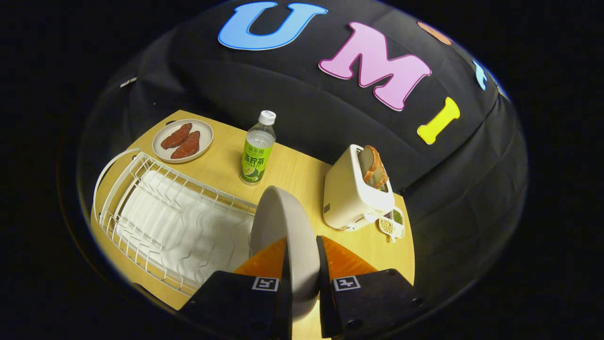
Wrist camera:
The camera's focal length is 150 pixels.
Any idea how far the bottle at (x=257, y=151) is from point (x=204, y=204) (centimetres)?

18.6 centimetres

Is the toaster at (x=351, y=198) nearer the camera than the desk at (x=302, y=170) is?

yep

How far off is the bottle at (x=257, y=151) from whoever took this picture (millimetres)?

296 millimetres

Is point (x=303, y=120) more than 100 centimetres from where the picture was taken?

nope

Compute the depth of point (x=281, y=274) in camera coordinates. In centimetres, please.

7.7 centimetres

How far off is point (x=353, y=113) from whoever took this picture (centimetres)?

50.5 centimetres

